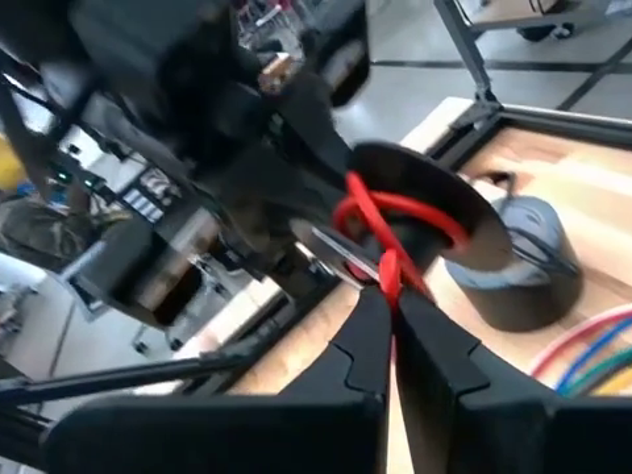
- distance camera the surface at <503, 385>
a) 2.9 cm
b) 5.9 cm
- b
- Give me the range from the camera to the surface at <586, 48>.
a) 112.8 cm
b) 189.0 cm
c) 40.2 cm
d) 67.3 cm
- b
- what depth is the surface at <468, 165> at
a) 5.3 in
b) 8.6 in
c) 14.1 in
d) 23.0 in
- d
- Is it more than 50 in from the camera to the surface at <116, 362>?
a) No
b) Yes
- b
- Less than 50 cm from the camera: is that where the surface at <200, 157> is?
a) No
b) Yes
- b
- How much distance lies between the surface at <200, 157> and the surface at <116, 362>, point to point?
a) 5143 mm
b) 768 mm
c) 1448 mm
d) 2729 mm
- d
